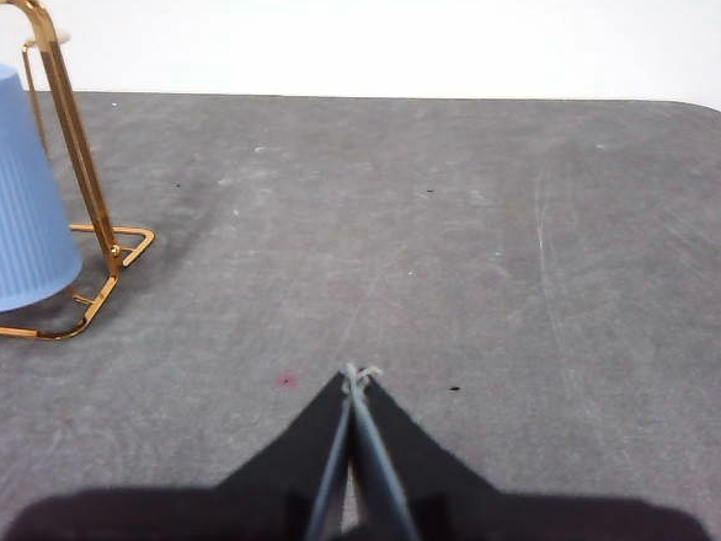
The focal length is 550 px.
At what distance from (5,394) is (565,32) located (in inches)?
26.94

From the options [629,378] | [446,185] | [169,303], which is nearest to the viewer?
[629,378]

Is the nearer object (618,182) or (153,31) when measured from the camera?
(618,182)

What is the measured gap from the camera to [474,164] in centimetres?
53.7

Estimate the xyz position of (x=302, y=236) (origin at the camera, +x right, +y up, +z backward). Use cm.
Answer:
(-4.4, 2.6, -41.9)

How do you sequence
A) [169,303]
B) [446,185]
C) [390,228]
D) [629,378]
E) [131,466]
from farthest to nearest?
[446,185]
[390,228]
[169,303]
[629,378]
[131,466]

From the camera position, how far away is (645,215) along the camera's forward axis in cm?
45.2

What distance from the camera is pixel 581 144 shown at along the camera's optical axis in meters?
0.585

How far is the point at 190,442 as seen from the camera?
0.259 m

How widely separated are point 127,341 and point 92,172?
0.339 ft

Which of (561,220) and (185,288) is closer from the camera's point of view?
(185,288)

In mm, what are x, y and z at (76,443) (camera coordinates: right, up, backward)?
(-131, -80, -257)

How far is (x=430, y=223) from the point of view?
438 mm

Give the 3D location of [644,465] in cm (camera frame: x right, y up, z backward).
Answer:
(12.9, -8.9, -25.3)

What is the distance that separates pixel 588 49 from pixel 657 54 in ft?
0.282

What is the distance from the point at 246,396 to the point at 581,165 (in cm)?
40.6

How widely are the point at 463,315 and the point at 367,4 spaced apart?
0.477m

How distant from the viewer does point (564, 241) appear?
1.366 ft

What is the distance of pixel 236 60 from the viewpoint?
70.2 cm

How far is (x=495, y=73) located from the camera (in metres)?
0.709

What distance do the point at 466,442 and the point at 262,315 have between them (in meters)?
0.145

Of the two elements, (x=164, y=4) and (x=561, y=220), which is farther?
(x=164, y=4)

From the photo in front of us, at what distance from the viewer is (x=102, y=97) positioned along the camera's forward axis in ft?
2.275
